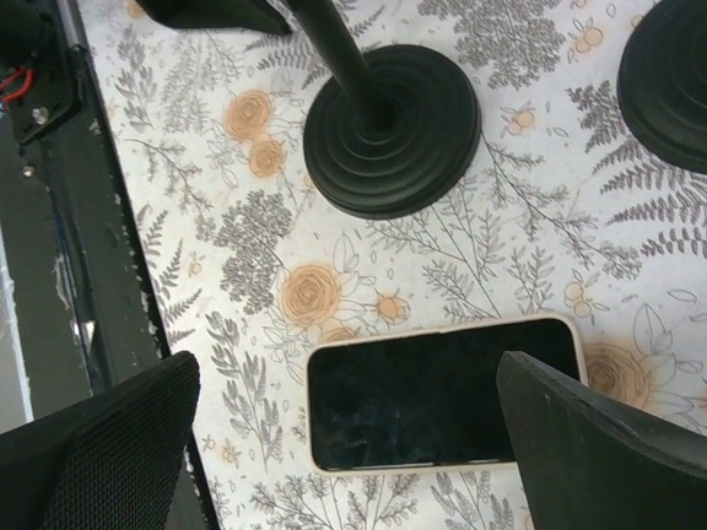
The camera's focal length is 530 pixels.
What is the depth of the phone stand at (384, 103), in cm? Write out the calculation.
Physical size: about 10.4 cm
Edges: (309, 112), (473, 93)
Apparent size = sqrt((473 - 309)^2 + (112 - 93)^2) = 165 px
Distance = focal length * physical size / apparent size = 530 * 10.4 / 165 = 33.4 cm
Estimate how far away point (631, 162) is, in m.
0.279
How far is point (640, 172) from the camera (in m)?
0.277
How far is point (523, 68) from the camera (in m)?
0.313
